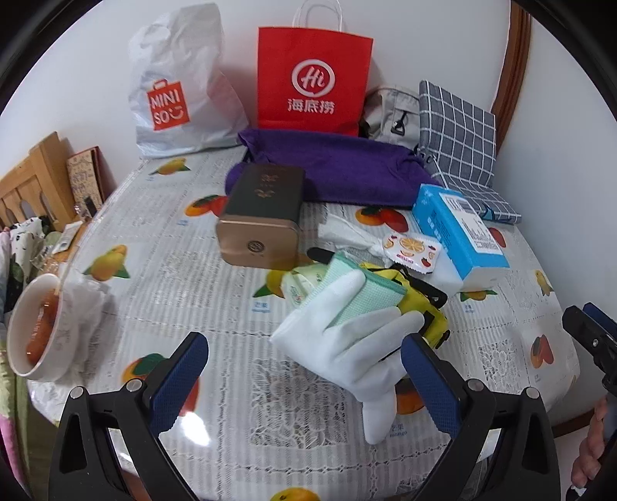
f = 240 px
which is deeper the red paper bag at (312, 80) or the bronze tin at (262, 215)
The red paper bag.
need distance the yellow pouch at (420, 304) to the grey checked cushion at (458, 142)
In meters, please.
0.453 m.
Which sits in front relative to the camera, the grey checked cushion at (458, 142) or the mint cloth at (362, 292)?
The mint cloth.
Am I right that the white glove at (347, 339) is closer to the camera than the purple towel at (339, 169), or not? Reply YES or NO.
YES.
